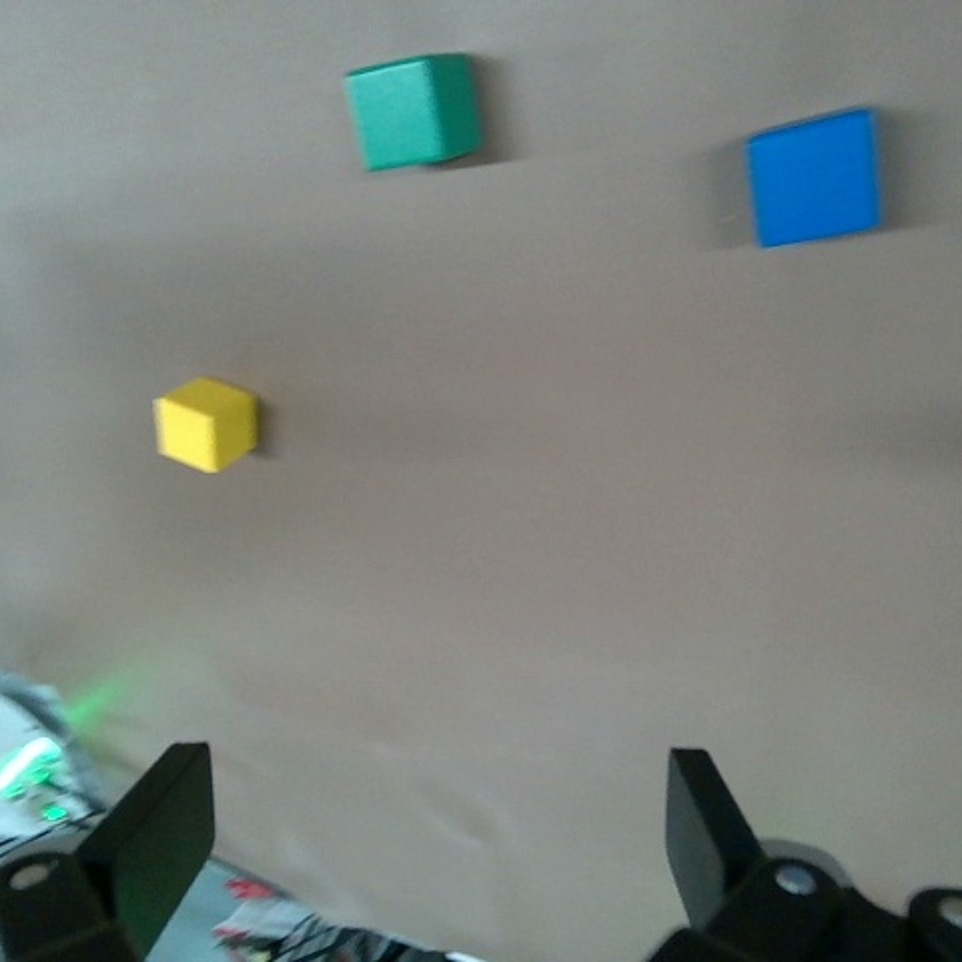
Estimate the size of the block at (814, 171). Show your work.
Actual size ≈ 4.9 cm
Endpoints: (808, 122), (824, 237)
Size in pixels = sqrt((824 - 808)^2 + (237 - 122)^2) = 116 px
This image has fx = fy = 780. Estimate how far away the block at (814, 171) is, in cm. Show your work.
Depth = focal length * actual size / size in pixels = 780 * 4.9 / 116 = 32.9 cm
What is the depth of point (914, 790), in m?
0.527
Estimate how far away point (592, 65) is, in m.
0.395
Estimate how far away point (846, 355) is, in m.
0.414
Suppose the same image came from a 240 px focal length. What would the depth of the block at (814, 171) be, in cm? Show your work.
Depth = focal length * actual size / size in pixels = 240 * 4.9 / 116 = 10.1 cm
